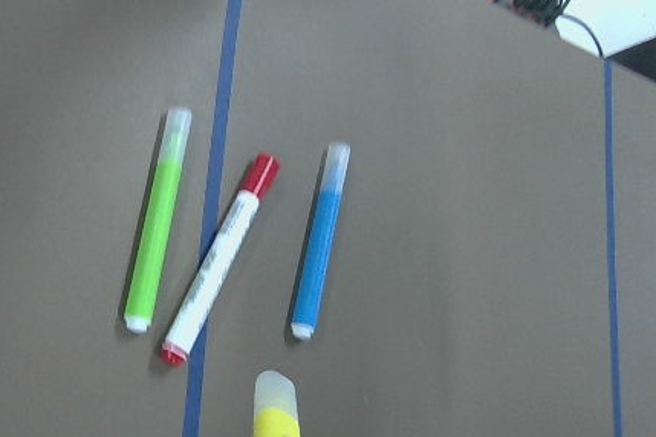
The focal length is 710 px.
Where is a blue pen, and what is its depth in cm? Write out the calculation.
Location: (337, 161)
Edges: (300, 338), (339, 143)
Span in pixels = √((339 - 300)² + (338 - 143)²) = 199 px
True span ≈ 13.8 cm
Distance from the camera = focal length · true span / span in pixels = 710 · 13.8 / 199 = 49.2 cm
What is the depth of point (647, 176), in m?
0.682
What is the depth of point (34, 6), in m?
0.413
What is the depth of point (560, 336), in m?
0.580
